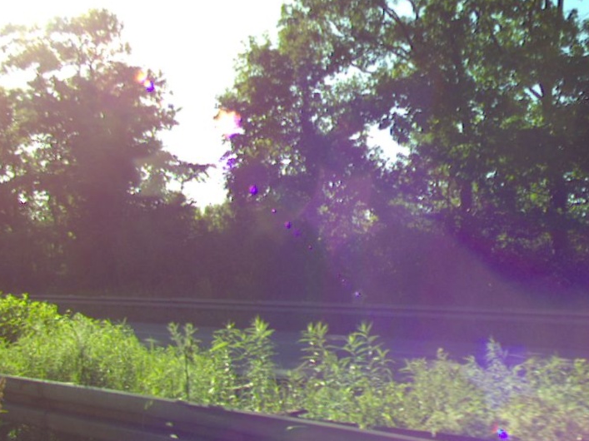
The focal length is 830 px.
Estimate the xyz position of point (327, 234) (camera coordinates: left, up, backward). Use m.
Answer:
(-1.14, -0.46, -28.06)

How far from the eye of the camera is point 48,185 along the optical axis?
111ft

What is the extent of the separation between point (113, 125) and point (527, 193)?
1856 cm

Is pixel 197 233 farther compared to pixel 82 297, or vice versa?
pixel 82 297

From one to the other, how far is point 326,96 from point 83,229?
12.5 m

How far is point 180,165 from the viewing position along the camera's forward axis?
3730cm

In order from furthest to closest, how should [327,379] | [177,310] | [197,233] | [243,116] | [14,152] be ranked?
1. [14,152]
2. [197,233]
3. [243,116]
4. [177,310]
5. [327,379]

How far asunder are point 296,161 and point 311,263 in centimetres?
404

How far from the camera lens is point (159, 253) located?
32673 mm

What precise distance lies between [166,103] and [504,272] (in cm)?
2550

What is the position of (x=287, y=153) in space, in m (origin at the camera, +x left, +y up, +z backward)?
(0.24, 2.16, -27.77)

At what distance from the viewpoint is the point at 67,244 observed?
36.8m

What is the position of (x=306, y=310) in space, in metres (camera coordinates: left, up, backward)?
(-0.36, -2.39, -22.57)

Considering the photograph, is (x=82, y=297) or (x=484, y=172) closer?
(x=484, y=172)

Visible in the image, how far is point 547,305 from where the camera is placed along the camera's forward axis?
20938 mm

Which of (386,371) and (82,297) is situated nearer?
(386,371)

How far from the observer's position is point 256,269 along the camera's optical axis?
28.4m

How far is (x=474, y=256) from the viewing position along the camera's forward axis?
22.9 meters

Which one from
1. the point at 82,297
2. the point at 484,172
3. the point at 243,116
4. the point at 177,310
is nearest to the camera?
the point at 484,172

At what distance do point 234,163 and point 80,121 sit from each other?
7.78 meters

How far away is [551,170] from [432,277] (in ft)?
16.6

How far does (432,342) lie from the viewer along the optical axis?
63.3 ft

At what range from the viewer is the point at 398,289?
2488 centimetres
